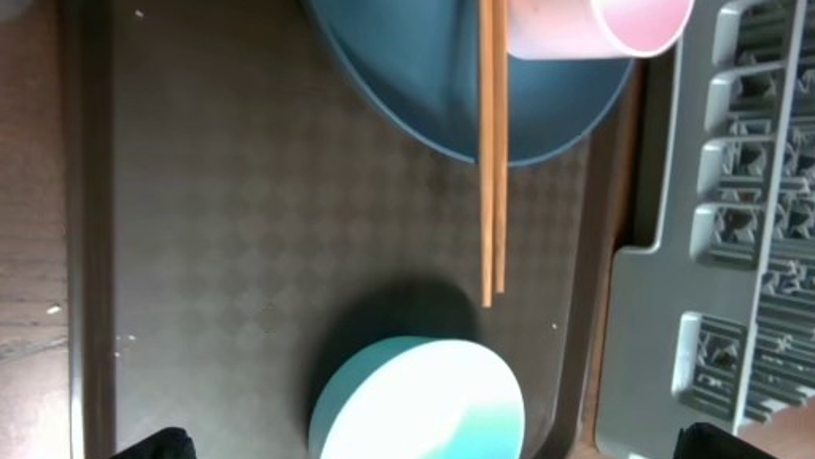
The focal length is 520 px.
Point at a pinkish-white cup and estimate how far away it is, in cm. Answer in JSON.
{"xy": [575, 19], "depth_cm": 22.2}
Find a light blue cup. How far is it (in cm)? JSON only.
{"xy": [416, 435], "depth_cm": 30.6}
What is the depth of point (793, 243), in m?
0.486
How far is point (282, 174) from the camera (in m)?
0.241
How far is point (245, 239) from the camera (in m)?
0.237
